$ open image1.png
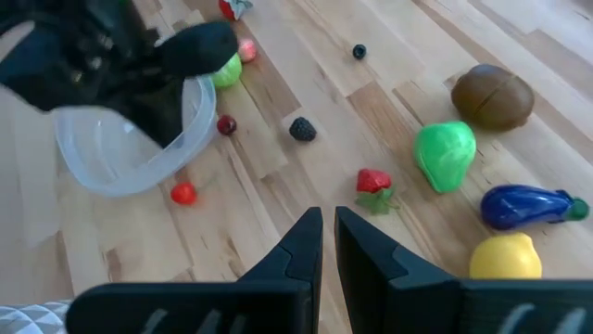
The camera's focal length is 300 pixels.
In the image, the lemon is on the right.
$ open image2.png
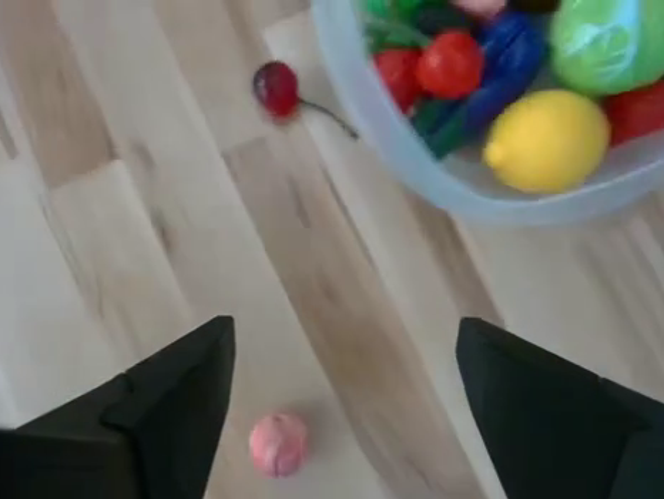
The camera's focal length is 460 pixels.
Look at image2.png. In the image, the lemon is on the right.
